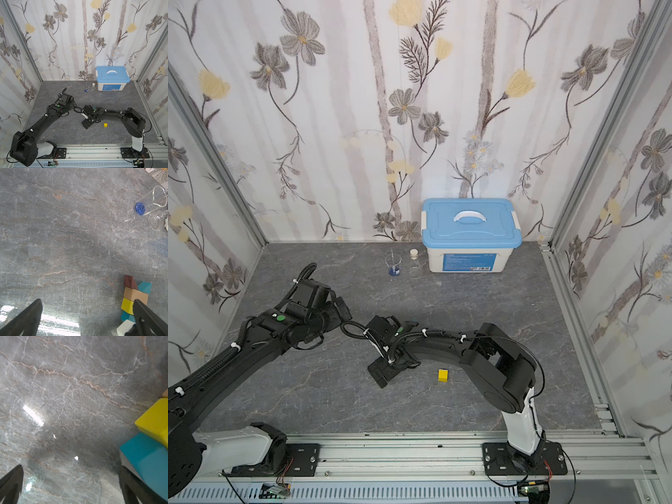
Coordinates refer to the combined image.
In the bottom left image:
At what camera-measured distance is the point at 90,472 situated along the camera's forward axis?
0.10m

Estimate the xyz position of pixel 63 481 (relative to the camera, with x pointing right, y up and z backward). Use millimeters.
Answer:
(-24, -64, -106)

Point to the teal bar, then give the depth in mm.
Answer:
(156, 467), 77 mm

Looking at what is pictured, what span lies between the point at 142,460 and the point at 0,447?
13.4 centimetres

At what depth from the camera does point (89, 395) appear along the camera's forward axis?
0.09m

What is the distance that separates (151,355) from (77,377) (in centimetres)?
6.3

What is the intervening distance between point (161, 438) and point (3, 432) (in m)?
0.14

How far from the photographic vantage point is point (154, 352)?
86mm

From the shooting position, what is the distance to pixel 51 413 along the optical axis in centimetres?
8.9

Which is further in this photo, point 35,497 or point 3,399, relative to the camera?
point 35,497

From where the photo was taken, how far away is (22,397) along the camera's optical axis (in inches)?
3.29

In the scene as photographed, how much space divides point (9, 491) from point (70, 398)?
88 mm

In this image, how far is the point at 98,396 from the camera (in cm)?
8.9

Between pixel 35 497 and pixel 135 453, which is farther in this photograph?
pixel 35 497

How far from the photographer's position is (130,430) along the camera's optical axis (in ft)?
0.32

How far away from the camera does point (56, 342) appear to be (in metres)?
0.08

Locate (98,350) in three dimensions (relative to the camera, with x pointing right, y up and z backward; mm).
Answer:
(11, 55, -81)
